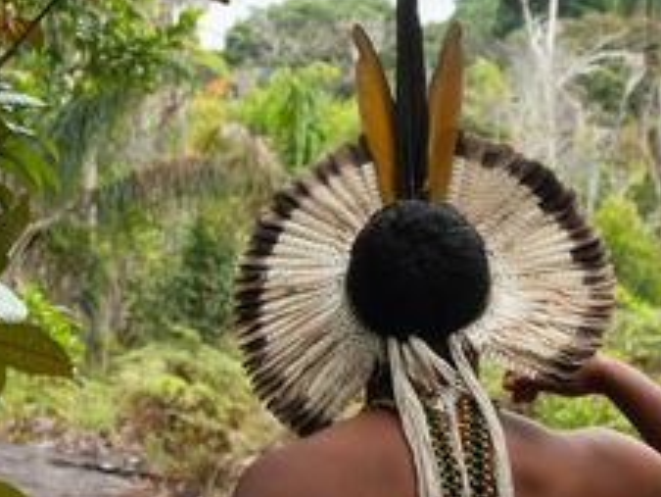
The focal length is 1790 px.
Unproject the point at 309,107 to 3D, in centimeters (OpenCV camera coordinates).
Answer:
(-25, -175, 2214)

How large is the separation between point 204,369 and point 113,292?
7416 millimetres

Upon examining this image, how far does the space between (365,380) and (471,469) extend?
20cm

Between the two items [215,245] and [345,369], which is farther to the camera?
[215,245]

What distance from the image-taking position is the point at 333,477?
221cm

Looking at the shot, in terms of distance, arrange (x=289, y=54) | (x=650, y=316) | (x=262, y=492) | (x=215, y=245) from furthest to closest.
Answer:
(x=289, y=54)
(x=215, y=245)
(x=650, y=316)
(x=262, y=492)

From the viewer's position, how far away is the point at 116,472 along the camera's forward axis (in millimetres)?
12057

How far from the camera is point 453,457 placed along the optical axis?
2.26 meters

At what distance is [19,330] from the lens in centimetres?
223

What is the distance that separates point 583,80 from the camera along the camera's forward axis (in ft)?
116

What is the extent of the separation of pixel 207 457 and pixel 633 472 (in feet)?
30.7

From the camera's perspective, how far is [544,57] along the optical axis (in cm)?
2830

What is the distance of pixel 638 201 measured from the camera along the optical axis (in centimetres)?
3533

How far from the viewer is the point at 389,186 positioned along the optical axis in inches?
94.4

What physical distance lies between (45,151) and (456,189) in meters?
0.56

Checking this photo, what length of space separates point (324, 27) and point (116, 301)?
24.7 m

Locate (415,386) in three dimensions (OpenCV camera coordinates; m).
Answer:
(0.11, 0.18, 2.33)

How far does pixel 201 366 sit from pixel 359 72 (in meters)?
11.2

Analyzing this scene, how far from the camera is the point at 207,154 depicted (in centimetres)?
1795

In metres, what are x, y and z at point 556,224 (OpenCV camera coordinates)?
(0.31, -0.03, 2.41)

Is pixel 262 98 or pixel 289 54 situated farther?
pixel 289 54

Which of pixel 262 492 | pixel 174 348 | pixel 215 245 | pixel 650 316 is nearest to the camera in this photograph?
pixel 262 492

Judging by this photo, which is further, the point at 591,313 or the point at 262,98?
the point at 262,98
